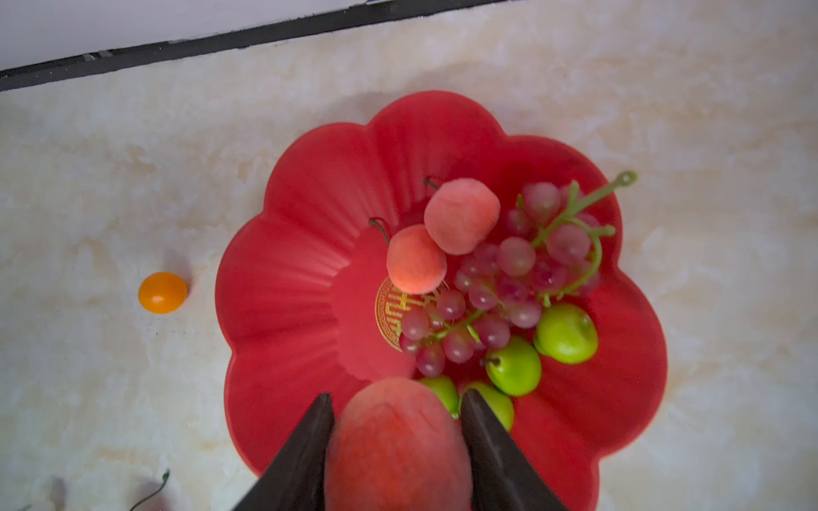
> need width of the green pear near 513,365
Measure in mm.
I'd say 30 mm.
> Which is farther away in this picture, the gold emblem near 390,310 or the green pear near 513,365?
The gold emblem is more distant.
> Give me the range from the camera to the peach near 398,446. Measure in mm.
Approximately 74 mm.
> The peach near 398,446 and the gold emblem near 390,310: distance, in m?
Straight line: 0.142 m.
